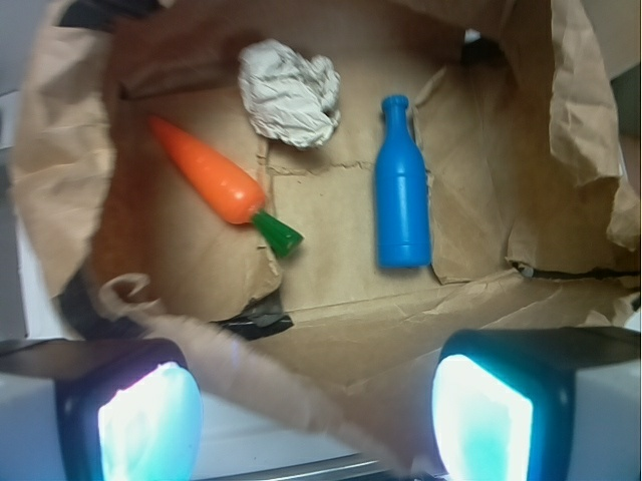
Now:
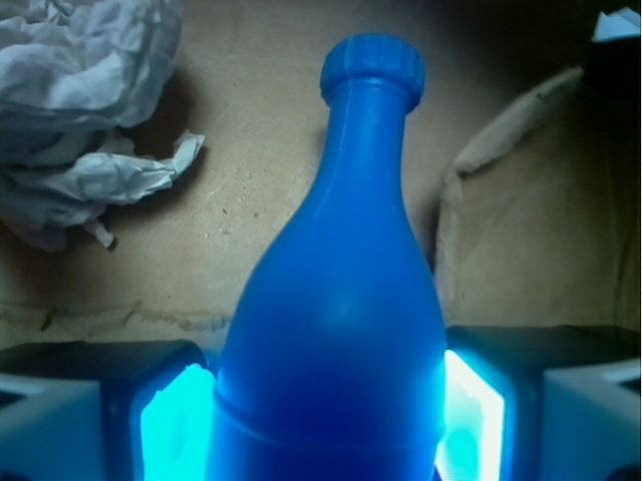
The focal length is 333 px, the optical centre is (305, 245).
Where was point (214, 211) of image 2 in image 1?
[345, 133]
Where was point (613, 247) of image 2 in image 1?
[478, 118]
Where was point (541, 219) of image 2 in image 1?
[447, 114]
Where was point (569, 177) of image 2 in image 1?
[456, 98]
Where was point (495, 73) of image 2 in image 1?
[425, 67]
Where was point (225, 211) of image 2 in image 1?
[349, 132]
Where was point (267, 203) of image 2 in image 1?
[360, 127]
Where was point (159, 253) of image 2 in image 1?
[333, 147]
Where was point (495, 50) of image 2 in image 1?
[424, 59]
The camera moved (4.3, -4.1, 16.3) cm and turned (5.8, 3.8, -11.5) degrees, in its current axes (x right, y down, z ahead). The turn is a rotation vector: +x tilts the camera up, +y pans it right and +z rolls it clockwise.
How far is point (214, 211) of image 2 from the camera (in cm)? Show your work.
Same point in image 1: (345, 133)
Lens distortion: small
With the camera's turn undone = (345, 133) rotated by (-5.8, -3.8, 11.5) degrees = (340, 177)
Disparity in x = 340 - 214 = 126 px
Pixels from centre = 340 - 305 = 35 px
Depth = (focal length * move right - pixels from centre * move ahead) / disparity = (333 * 4.3 - 35 * 16.3) / 126 = (1431.9 - 570.5) / 126 = 861.4 / 126 = 6.8 cm
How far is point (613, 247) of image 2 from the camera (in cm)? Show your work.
Same point in image 1: (478, 118)
Lens distortion: too large to triangulate
Depth by eye ≈ 7.3 cm
